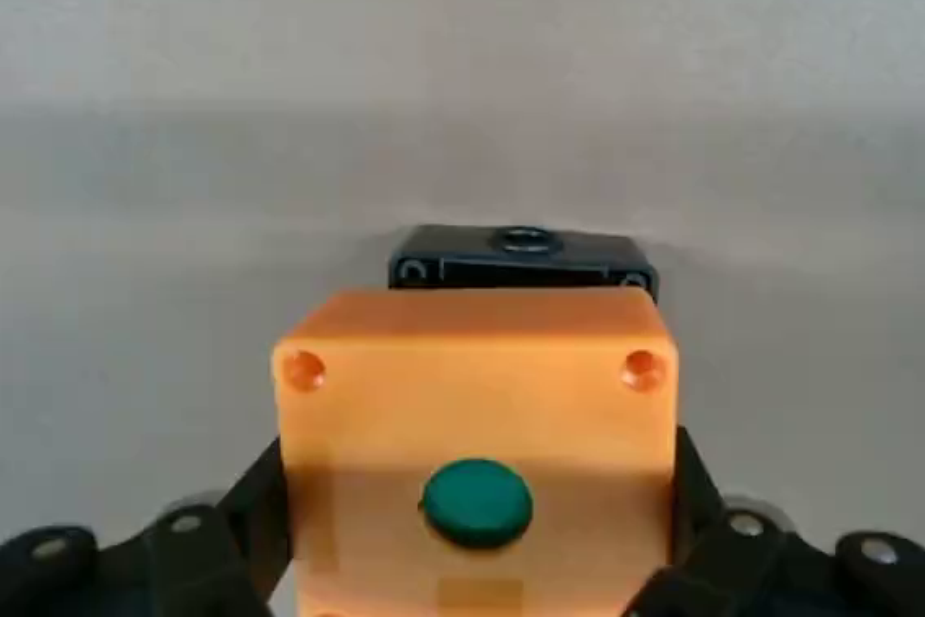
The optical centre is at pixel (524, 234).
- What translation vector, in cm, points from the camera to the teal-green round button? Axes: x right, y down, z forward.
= (-0.9, 5.2, 12.2)
